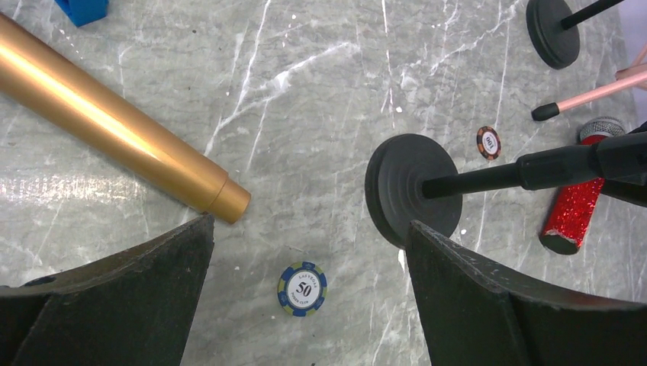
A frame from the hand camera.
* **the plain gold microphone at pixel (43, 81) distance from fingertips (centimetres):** 15.1
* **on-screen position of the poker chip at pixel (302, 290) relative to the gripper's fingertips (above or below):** below
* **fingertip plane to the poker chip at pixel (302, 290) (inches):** 0.5
